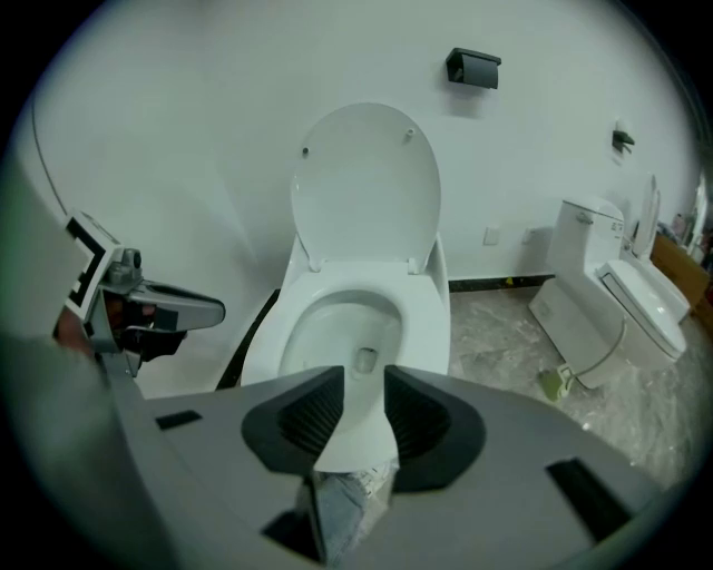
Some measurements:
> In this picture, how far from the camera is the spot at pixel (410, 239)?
38.2 centimeters
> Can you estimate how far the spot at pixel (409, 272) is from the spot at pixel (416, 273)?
1.6 centimeters
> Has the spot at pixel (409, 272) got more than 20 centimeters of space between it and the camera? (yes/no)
yes
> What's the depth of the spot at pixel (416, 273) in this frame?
38.4 centimeters
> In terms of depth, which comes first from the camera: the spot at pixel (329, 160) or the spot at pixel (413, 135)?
the spot at pixel (413, 135)
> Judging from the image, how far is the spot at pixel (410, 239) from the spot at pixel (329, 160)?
27.3 centimeters
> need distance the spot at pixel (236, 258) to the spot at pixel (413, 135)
89.9 centimeters
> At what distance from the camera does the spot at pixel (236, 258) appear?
73.8 centimeters
